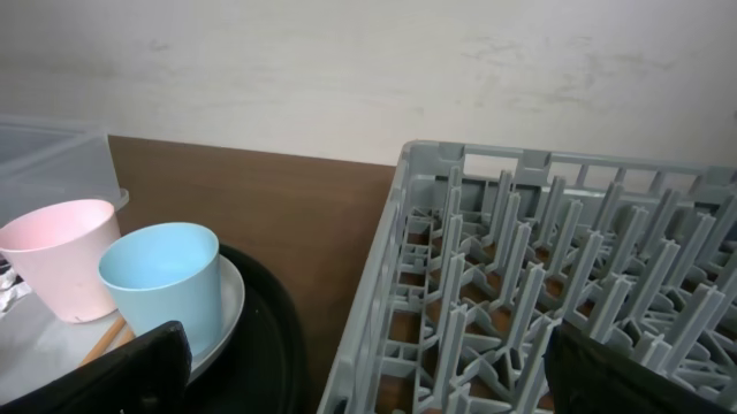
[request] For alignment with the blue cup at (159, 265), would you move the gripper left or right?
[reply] left
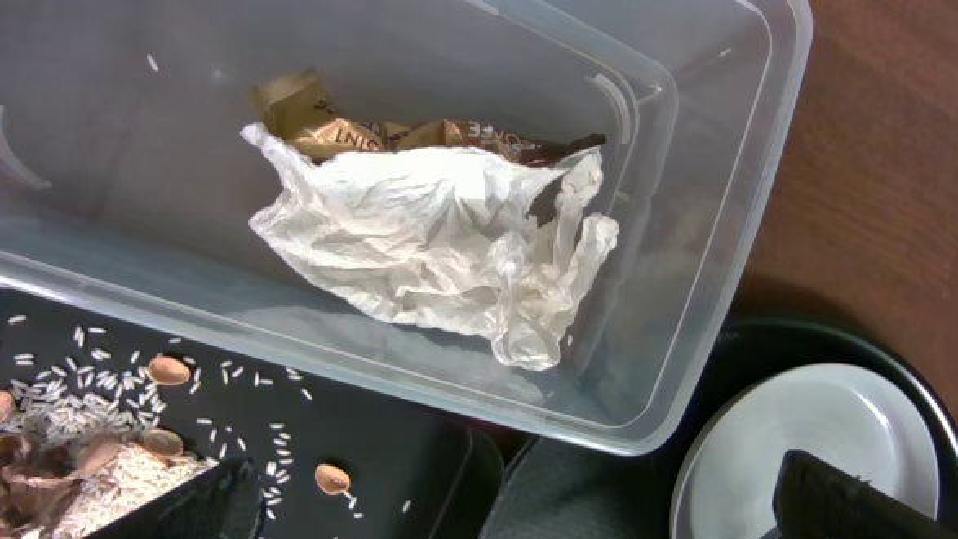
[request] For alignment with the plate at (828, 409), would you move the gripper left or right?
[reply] right
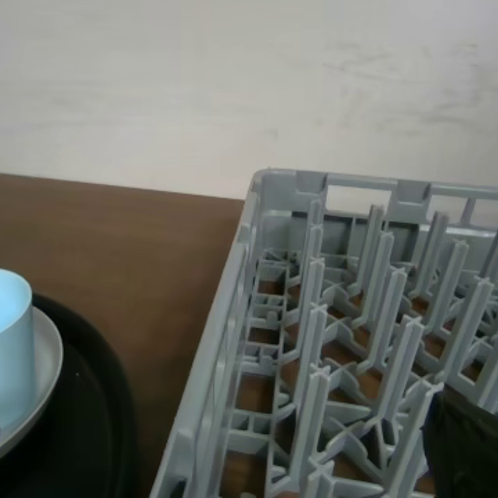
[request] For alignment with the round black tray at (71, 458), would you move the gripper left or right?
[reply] left
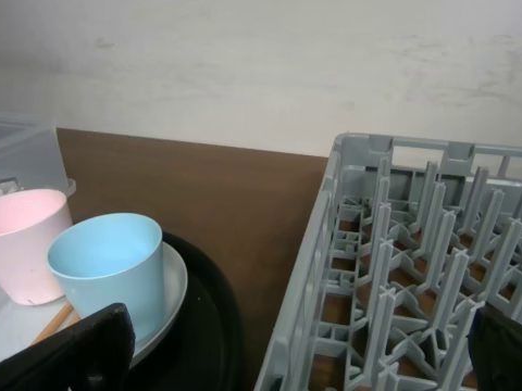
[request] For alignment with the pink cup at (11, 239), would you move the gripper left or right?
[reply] left
